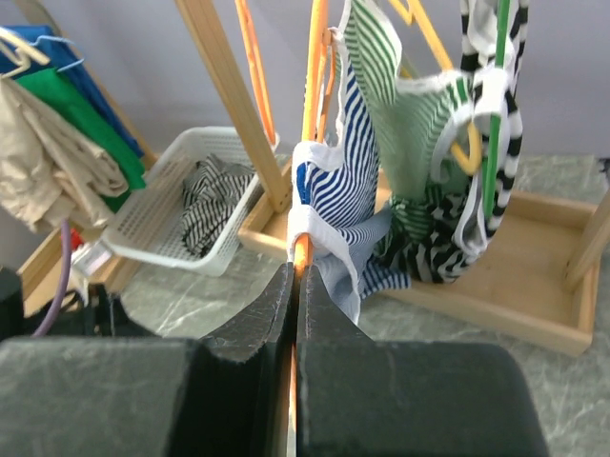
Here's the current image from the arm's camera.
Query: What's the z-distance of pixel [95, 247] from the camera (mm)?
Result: 428 mm
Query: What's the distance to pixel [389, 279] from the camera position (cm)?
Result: 58.3 cm
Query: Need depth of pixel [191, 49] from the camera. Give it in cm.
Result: 74.6 cm
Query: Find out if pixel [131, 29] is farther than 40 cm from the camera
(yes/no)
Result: Yes
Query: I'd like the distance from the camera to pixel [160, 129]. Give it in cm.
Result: 96.5 cm
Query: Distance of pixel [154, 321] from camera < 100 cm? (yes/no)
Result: Yes
